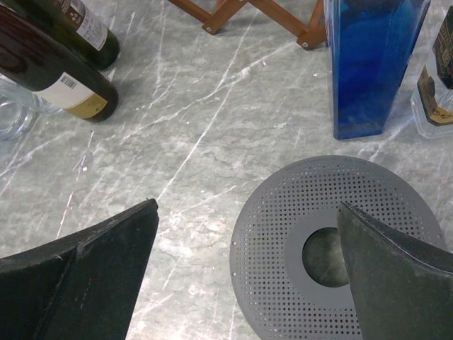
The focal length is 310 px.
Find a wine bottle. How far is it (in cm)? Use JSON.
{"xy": [15, 47], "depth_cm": 33.9}
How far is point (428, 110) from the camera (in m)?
0.317
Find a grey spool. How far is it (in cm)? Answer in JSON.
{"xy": [294, 308], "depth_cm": 28.4}
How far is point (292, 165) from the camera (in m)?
0.322
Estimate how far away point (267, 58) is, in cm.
44.3
